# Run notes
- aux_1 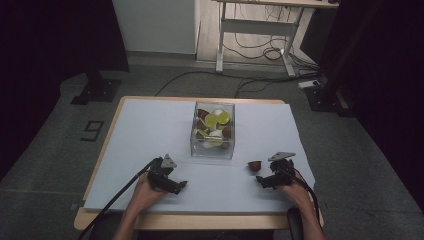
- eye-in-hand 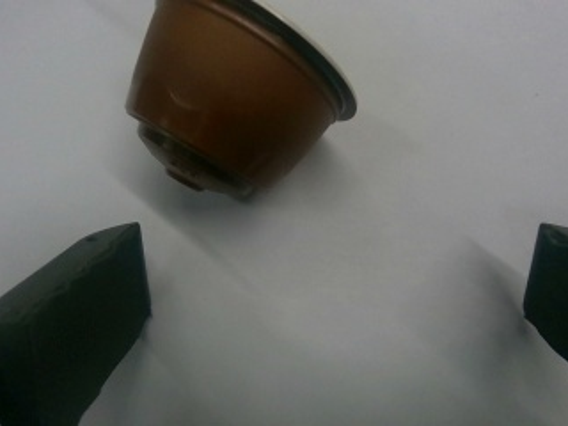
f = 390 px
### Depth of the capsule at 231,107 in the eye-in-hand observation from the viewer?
approximately 74 mm

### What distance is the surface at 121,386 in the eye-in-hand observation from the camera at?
approximately 93 mm

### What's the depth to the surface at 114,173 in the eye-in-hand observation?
approximately 111 mm

